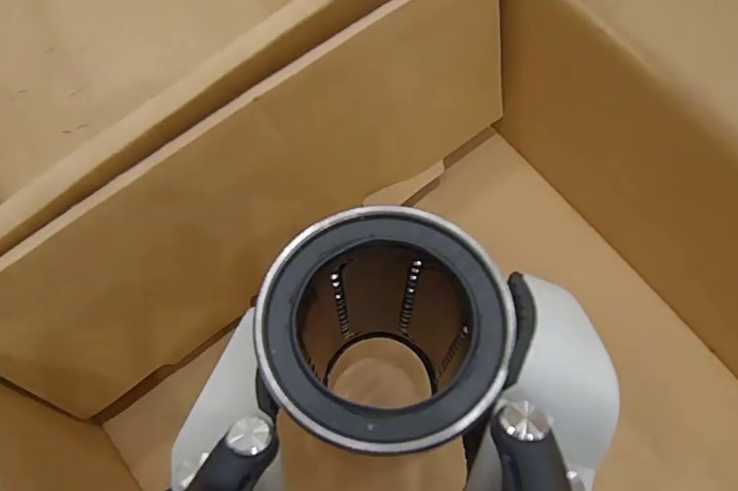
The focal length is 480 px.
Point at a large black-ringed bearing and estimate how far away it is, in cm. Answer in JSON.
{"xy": [343, 275], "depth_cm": 10.5}
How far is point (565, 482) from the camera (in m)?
0.076
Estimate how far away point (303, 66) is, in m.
0.134
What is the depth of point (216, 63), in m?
0.138
